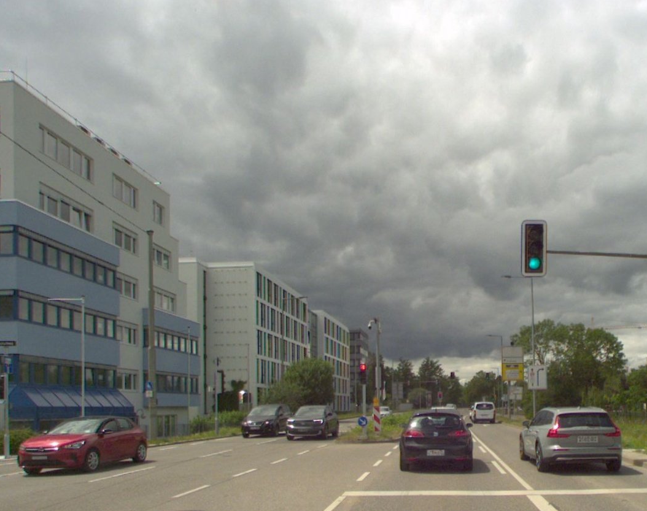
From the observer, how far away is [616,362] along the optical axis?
69.5m

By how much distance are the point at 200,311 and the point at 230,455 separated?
5590 cm

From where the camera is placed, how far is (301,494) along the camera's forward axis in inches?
395

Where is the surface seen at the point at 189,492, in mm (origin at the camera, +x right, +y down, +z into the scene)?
(-2453, 4289, 10909)

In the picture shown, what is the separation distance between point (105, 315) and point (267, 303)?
34.5 metres

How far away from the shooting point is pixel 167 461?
18419mm

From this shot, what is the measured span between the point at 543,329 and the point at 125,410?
51.5m

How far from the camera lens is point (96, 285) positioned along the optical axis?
4548cm

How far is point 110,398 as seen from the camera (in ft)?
145

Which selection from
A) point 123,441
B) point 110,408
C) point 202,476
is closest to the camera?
point 202,476

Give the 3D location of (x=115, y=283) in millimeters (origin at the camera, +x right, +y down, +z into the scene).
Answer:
(-14816, 2381, 47925)

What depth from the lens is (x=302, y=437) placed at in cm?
2875

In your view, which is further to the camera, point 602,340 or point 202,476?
point 602,340

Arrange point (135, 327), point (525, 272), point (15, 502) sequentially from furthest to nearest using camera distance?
point (135, 327), point (525, 272), point (15, 502)

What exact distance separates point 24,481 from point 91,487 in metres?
3.20

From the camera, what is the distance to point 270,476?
12684 mm

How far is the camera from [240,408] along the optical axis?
65866 mm

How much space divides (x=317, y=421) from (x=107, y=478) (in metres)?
14.1

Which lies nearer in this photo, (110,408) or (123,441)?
(123,441)

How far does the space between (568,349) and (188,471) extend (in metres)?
64.5

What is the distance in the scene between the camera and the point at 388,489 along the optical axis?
33.3ft

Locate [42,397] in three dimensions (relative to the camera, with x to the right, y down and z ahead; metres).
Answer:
(-16.21, 8.50, 37.58)

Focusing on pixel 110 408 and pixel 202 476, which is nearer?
pixel 202 476
